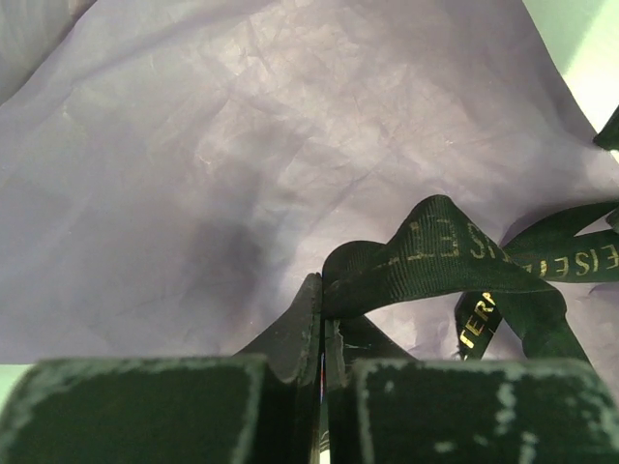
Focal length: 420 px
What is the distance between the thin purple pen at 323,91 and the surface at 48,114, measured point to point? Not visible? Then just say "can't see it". can't see it
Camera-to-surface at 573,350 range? 17.8 centimeters.
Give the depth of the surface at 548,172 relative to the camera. 18.5 centimeters.
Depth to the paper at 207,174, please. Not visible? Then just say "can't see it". 19.1 centimeters.
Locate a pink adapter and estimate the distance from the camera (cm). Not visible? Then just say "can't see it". can't see it
